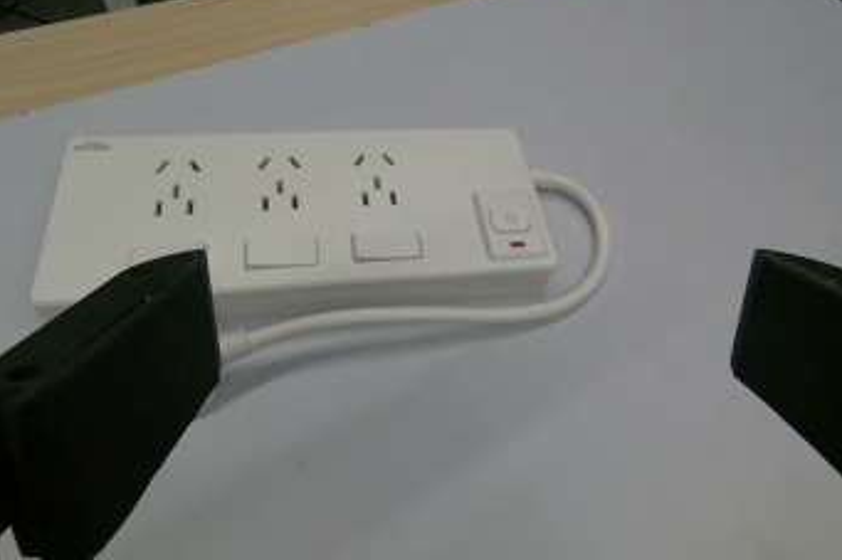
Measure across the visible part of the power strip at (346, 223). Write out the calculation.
Real size: about 20.8 cm
Endpoints: (49, 230), (542, 219)
Size in pixels = sqrt((542 - 49)^2 + (230 - 219)^2) = 493 px
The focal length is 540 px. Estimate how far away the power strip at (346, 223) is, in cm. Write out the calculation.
Depth = focal length * real size / size in pixels = 540 * 20.8 / 493 = 22.8 cm
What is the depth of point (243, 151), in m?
0.249
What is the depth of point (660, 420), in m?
0.230
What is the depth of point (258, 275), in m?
0.216
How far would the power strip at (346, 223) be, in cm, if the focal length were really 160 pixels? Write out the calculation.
Depth = focal length * real size / size in pixels = 160 * 20.8 / 493 = 6.8 cm
